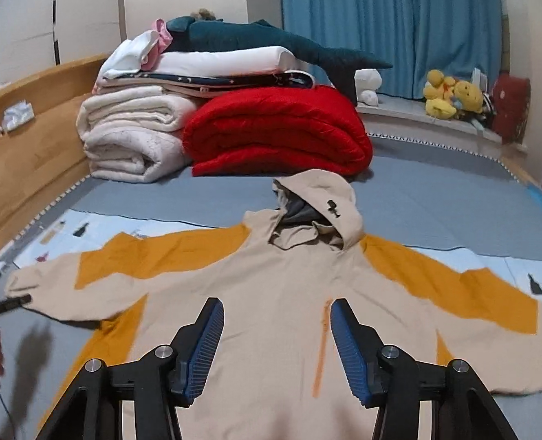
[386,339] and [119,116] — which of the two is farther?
[119,116]

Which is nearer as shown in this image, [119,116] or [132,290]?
[132,290]

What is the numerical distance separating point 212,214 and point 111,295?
32.1 centimetres

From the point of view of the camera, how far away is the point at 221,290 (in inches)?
15.30

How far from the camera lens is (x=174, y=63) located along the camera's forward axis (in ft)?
2.39

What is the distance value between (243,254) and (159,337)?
0.20 meters

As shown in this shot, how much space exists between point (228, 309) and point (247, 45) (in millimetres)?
817

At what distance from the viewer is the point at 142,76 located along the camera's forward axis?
711mm

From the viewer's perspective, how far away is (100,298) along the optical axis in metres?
0.36

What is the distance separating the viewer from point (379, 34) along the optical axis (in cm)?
125.3

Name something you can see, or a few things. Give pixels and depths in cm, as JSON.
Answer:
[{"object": "red quilt", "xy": [275, 136], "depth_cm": 67.5}, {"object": "bed", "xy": [438, 213], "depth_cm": 54.9}, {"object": "big coat", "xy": [275, 327], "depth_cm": 33.3}]

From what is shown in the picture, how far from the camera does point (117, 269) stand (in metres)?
0.42

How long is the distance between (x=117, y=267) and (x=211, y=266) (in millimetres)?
196

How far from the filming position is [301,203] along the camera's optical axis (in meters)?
0.56

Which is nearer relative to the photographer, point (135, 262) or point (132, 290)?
point (132, 290)

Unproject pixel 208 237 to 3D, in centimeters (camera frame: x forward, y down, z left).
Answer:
(51.8, 3.5, 13.1)

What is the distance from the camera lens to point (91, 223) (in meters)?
0.64

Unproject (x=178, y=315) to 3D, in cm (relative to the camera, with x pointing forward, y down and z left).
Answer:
(34.7, 14.4, 14.2)
